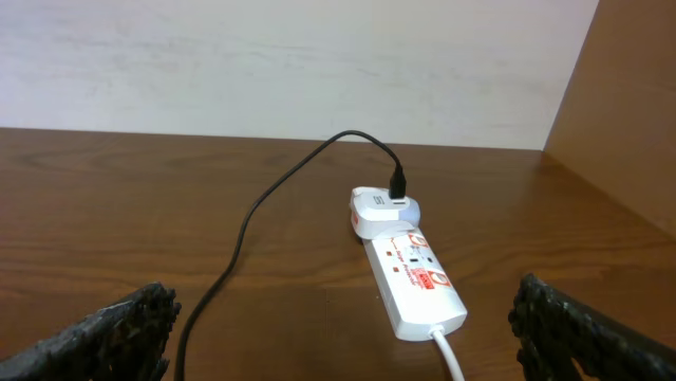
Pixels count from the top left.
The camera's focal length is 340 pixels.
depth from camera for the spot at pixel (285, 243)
0.374 m.
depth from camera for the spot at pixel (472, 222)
0.447 m.
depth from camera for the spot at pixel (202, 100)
0.566 m.
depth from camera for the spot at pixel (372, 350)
0.270 m.
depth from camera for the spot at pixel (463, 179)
0.551 m.
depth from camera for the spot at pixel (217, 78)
0.552 m.
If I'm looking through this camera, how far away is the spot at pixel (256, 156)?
0.552 m.
